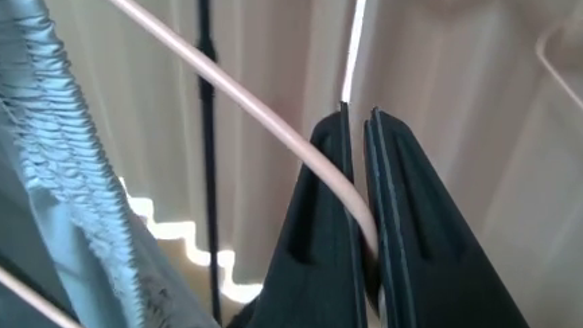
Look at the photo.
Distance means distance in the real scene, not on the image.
Input: How far does pixel (x=282, y=90) sit from pixel (x=143, y=127)?
Output: 0.475 m
Input: I'm checking: pixel (x=198, y=270) further than 2.5 m from the camera?
Output: No
Input: Estimate depth: pixel (x=158, y=105).
Output: 1.001 m
Input: Not the pixel distance, the real one: how far is pixel (x=158, y=105) from pixel (x=426, y=0)?
Output: 0.665 m
